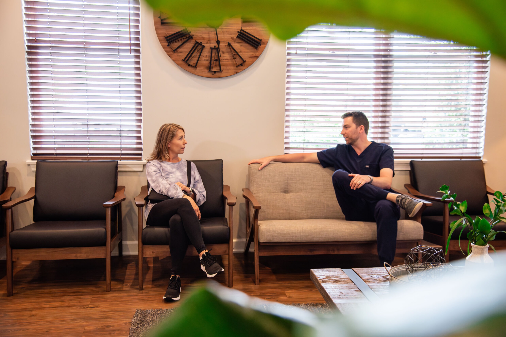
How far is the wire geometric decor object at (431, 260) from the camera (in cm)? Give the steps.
Edges: (405, 267), (452, 267)
Real size ≈ 20.0 cm
Size in pixels = 452 - 405 = 47 px
Focal length ≈ 320 px
Depth = focal length · real size / size in pixels = 320 · 20.0 / 47 = 136.2 cm
